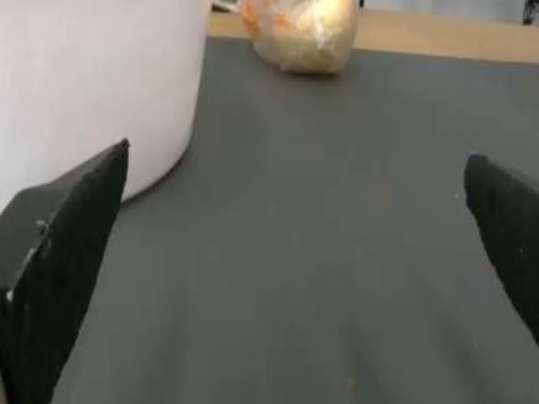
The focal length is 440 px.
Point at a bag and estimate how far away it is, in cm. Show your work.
Location: (296, 0)
Edge pixels: (239, 9), (357, 9)
Size in pixels = 357 - 239 = 118 px
Real size: about 10.4 cm
Distance from the camera = focal length * real size / size in pixels = 440 * 10.4 / 118 = 38.8 cm
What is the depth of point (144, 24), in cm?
15.6
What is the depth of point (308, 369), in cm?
13.8
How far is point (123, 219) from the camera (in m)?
0.188
